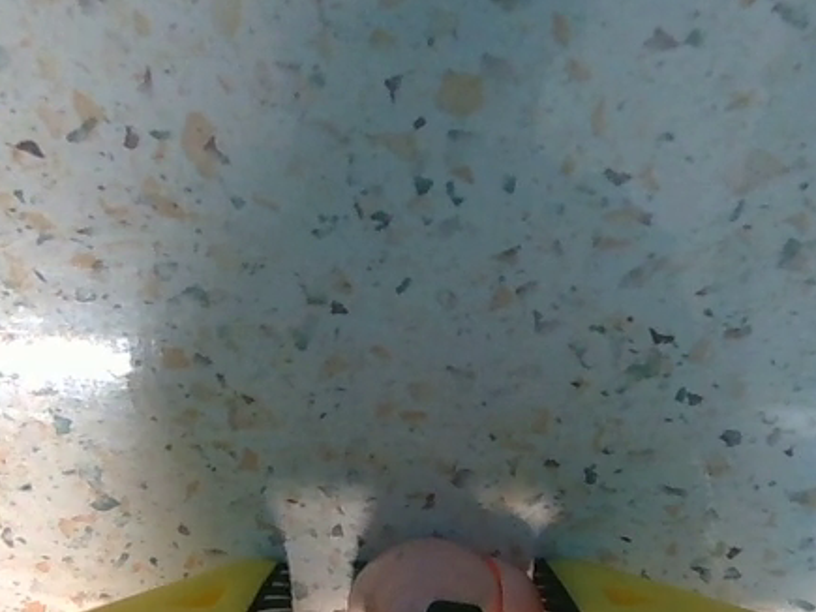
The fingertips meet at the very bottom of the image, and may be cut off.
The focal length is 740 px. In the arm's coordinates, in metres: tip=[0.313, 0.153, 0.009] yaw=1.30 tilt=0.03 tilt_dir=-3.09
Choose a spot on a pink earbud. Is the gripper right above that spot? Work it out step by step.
Pink earbud: at (439, 611)
Going straight down, the gripper lands at: (409, 595)
Offset right in the image ≈ 0.004 m
Offset up in the image ≈ 0.008 m (measured in the arm's xy plane; from this camera angle, the point appears below the landing spot)
Image right, in the arm's axes = (cos(yaw), sin(yaw)) = (cos(1.30), sin(1.30)) = (0.267, 0.964)
Image up, in the arm's axes = (-sin(yaw), cos(yaw)) = (-0.964, 0.267)
Move = offset right * image right + offset up * image up = 0.004 * (0.267, 0.964) + 0.008 * (-0.964, 0.267) = (-0.007, 0.006) m
New position = tip + move = (0.313, 0.153) + (-0.007, 0.006) = (0.306, 0.159) m
Length of the move = sqrt((-0.007)^2 + 0.006^2) = 0.009 m
Lined up (within 0.02 m)? 0.009 < 0.02, so yes
